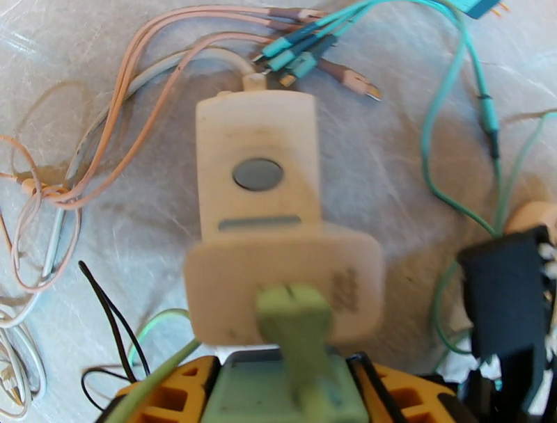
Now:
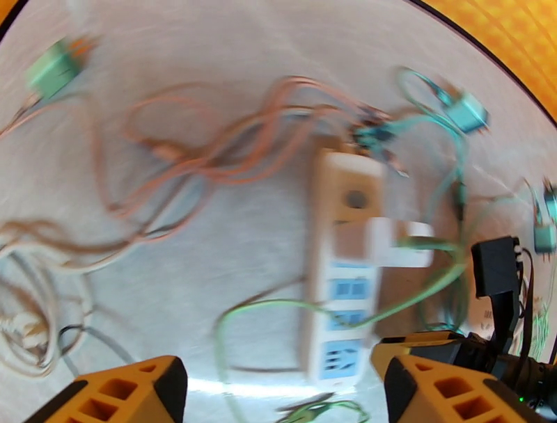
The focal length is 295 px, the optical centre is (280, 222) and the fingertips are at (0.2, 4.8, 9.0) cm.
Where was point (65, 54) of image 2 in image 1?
out of view
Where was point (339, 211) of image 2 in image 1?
[228, 202]
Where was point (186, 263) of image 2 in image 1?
[84, 302]
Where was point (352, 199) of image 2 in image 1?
[251, 174]
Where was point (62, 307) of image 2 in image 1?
[19, 355]
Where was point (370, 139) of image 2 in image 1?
[288, 56]
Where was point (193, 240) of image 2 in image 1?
[82, 276]
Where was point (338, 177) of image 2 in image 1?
[218, 142]
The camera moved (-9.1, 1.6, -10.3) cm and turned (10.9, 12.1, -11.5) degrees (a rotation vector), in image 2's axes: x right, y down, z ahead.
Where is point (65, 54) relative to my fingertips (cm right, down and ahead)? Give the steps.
In image 1: out of view, so can't triangulate
Depth: about 15.4 cm
Right of the camera: about -17.8 cm
Down from the camera: about -13.9 cm
From the fingertips = (right, down, depth) - fingertips = (-17.8, -13.9, 15.4) - (0.2, 4.8, 9.0) = (-18.0, -18.7, 6.4) cm
Between the fingers? no
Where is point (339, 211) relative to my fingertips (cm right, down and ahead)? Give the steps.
In image 1: (228, 202)
Lens distortion: small
Without the rotation = (228, 202) rotated by (-10.9, -12.1, 11.5) degrees = (160, 241)
Parallax in x = 160 - 339 = -179 px
Pixels from centre = 160 - 280 = -120 px
Depth = (focal length * move right - pixels from centre * move ahead) / parallax = (295 * (-9.1) - (-120) * (-10.3)) / (-179) = (-2684.5 - 1236) / (-179) = -3920.5 / (-179) = 21.9 cm
Right of the camera = (x - centre x) * depth / focal length = (339 - 280) * 21.9 / 295 = 4.4 cm
Down from the camera = (y - centre y) * depth / focal length = (211 - 222) * 21.9 / 295 = -0.8 cm
From the fingertips = (right, down, depth) - fingertips = (4.4, -0.8, 21.9) - (0.2, 4.8, 9.0) = (4.2, -5.6, 12.9) cm
Between the fingers? no
